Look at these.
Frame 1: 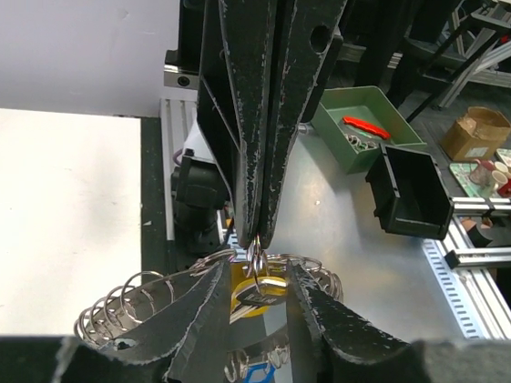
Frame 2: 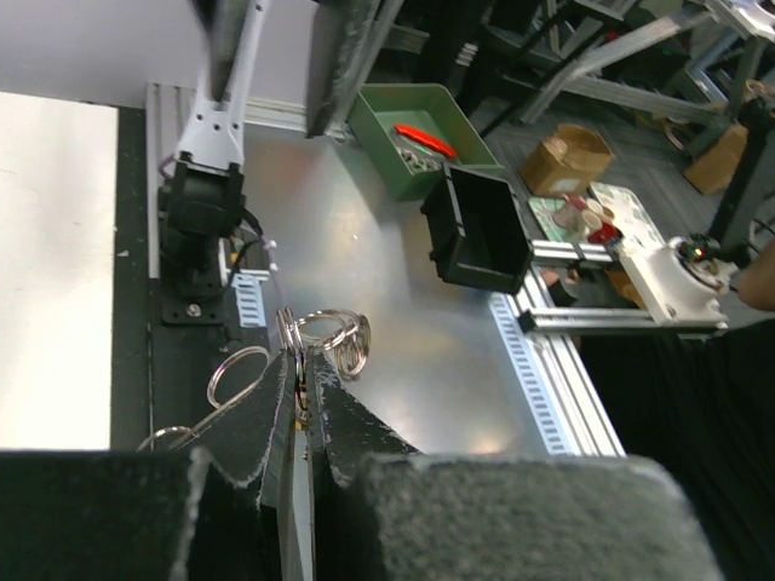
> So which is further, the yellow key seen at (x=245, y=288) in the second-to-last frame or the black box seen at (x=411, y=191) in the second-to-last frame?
The black box
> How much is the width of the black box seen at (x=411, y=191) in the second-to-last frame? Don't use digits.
One hundred forty-four millimetres
